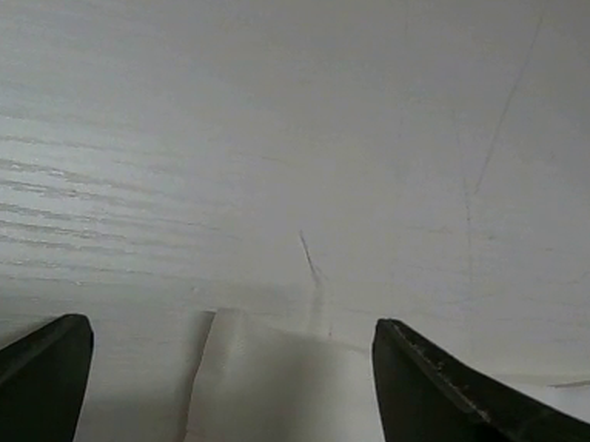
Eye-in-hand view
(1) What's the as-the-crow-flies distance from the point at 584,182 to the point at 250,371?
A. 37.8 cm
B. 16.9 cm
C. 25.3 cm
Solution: B
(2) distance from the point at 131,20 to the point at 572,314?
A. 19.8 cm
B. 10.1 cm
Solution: A
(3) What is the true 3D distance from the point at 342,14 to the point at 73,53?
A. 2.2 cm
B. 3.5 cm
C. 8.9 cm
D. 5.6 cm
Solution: C
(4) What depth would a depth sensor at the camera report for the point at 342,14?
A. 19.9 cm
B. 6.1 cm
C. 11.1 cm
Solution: A
